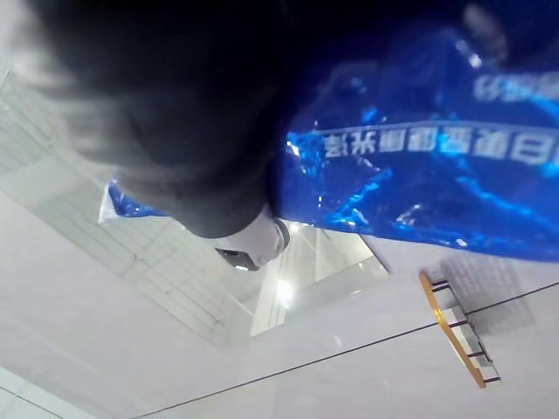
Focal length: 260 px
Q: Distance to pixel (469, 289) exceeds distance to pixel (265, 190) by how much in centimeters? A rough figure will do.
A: 50 cm
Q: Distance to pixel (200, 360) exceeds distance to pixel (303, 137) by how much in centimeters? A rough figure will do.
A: 77 cm
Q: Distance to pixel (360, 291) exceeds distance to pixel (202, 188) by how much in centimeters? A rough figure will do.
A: 56 cm
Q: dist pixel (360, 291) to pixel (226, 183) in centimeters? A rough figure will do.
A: 64 cm
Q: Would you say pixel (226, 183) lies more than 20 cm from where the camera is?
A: no
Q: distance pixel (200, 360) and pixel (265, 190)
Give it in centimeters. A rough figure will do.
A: 94 cm
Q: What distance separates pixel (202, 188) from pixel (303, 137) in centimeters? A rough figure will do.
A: 6 cm
